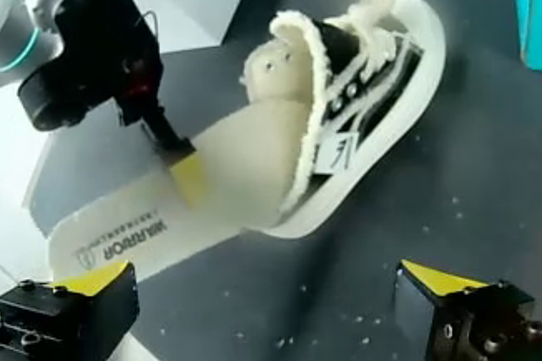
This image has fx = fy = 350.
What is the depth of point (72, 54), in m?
0.22
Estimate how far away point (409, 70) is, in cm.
26.7
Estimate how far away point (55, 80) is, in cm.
21.0
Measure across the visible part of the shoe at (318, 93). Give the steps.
Actual span: about 13.5 cm
Endpoints: (264, 43), (384, 154)
Span in pixels = sqrt((384 - 264)^2 + (154 - 43)^2) = 163 px
